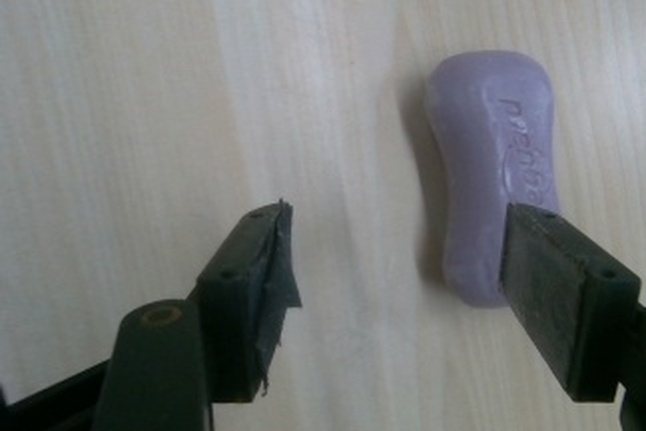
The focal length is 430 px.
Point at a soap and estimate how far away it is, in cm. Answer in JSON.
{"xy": [493, 170], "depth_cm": 14.7}
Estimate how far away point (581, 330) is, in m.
0.071
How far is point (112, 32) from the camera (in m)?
0.131
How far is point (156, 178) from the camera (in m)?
0.137
